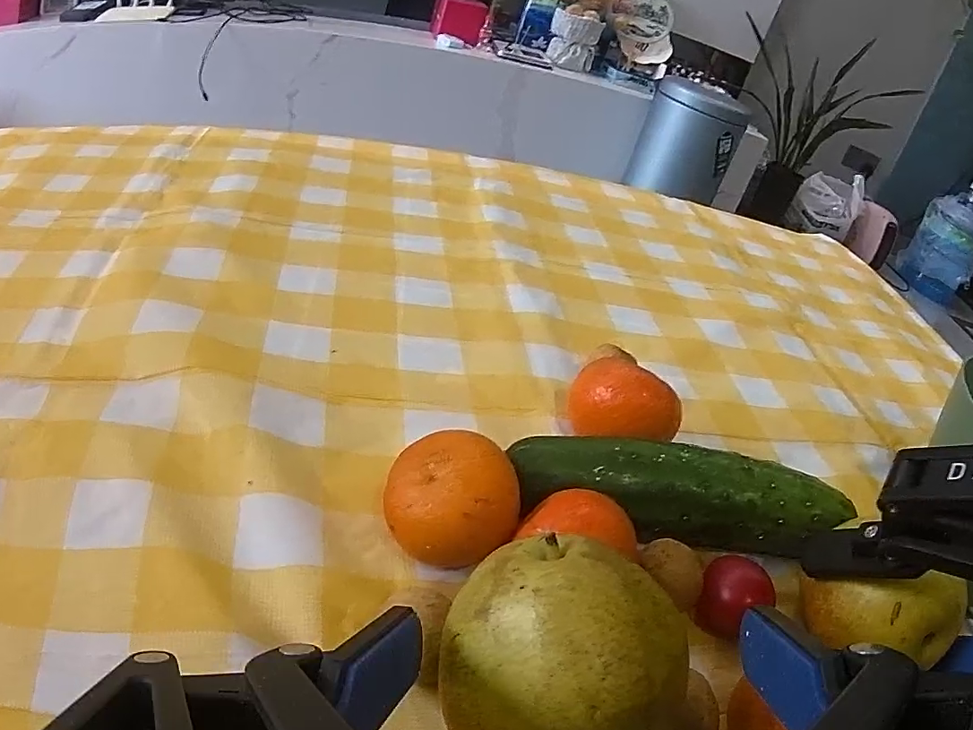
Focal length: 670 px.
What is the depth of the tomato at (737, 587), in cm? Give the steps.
Physical size ≈ 3.0 cm
Opposite edges: (699, 623), (761, 566)
Size in pixels = sqrt((761 - 699)^2 + (623 - 566)^2) = 84 px
Depth = focal length * physical size / size in pixels = 670 * 3.0 / 84 = 23.9 cm
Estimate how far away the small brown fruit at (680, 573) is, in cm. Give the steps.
Physical size ≈ 2.5 cm
Opposite edges: (653, 541), (699, 595)
Size in pixels = sqrt((699 - 653)^2 + (595 - 541)^2) = 71 px
Depth = focal length * physical size / size in pixels = 670 * 2.5 / 71 = 23.6 cm
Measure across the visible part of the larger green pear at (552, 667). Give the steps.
Physical size ≈ 5.8 cm
Opposite edges: (440, 667), (687, 667)
Size in pixels = 687 - 440 = 247 px
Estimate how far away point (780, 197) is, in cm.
195.8
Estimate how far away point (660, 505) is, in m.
0.240
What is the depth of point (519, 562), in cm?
15.7
